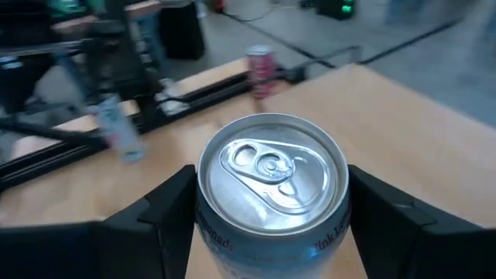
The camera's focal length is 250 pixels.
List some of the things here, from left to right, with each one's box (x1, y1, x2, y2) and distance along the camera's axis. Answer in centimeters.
black trash bin: [158, 0, 205, 60]; 244.2 cm
red soda can: [246, 45, 276, 98]; 55.4 cm

